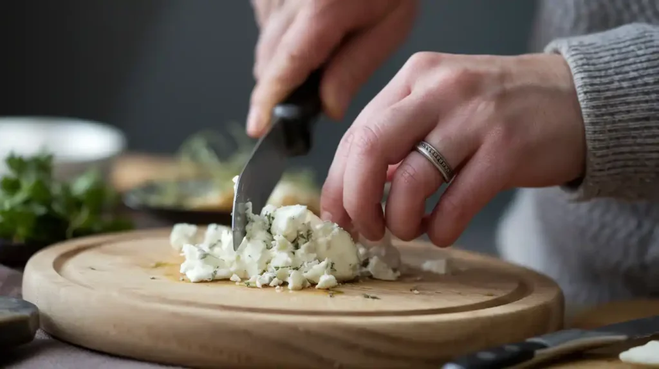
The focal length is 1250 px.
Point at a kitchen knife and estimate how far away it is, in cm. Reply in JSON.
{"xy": [276, 151], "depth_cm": 69.0}
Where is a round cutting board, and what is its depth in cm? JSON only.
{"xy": [284, 320], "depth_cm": 53.8}
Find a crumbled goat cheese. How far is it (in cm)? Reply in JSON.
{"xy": [278, 252], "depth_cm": 61.6}
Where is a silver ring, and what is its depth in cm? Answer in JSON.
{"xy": [436, 160], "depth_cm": 60.9}
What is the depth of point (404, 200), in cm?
61.5
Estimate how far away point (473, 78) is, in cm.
61.6
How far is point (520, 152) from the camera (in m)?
0.612
